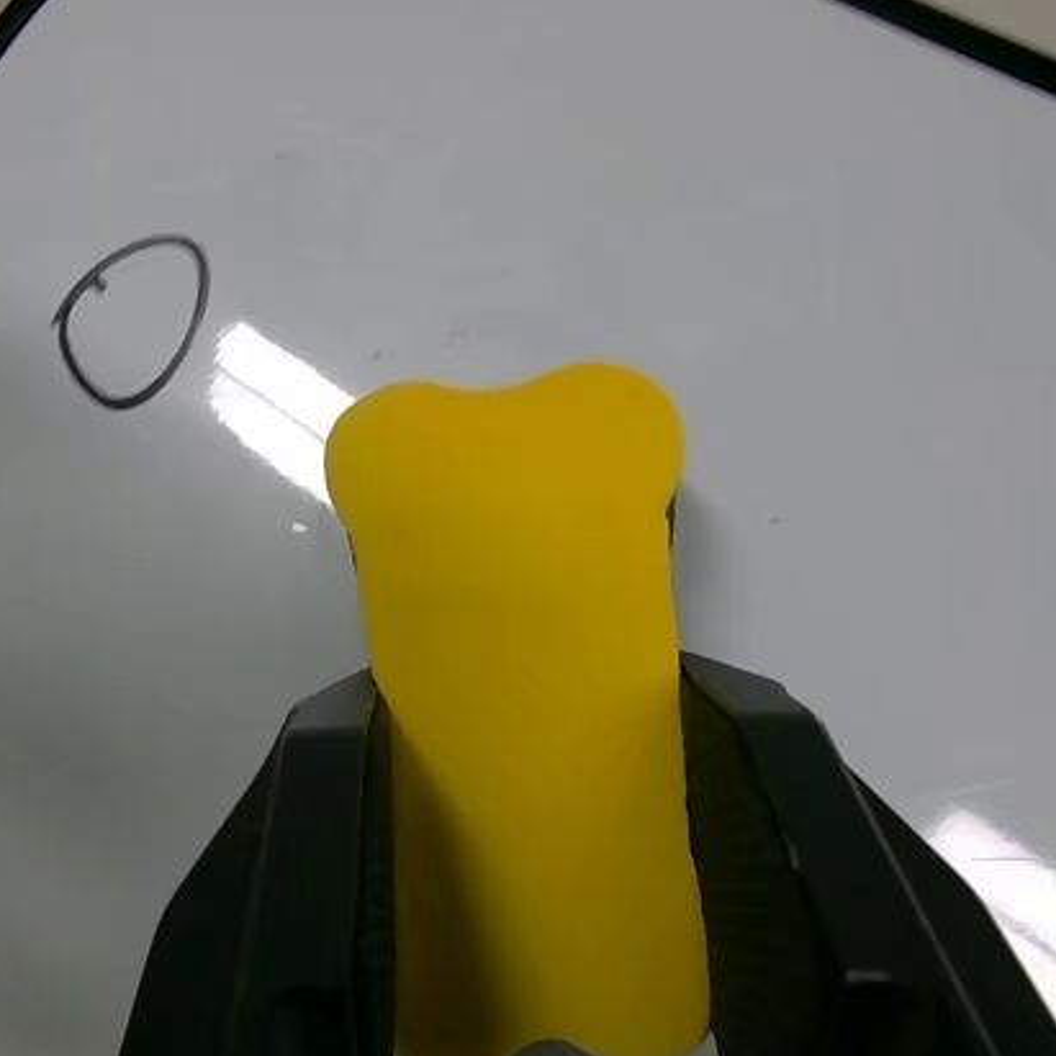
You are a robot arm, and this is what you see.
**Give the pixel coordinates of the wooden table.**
no wooden table visible

**Give a pixel on an eraser, and its distance along the optical axis in mm.**
(x=522, y=718), 89 millimetres

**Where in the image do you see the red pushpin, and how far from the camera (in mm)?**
not found

